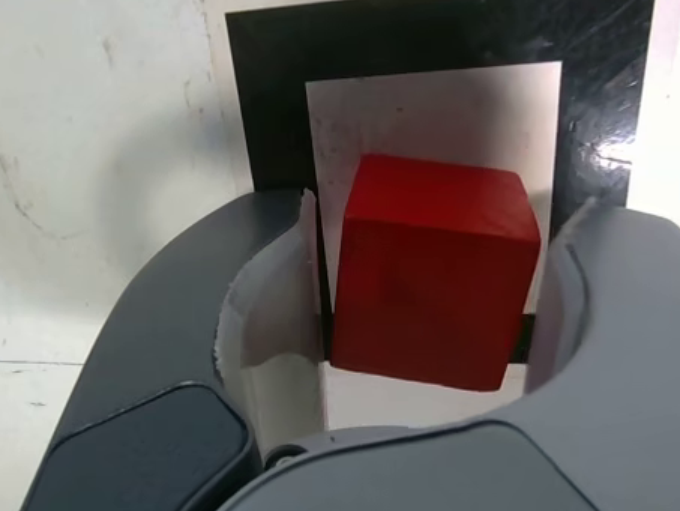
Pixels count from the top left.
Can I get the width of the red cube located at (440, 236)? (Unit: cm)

Maybe 3.9 cm.

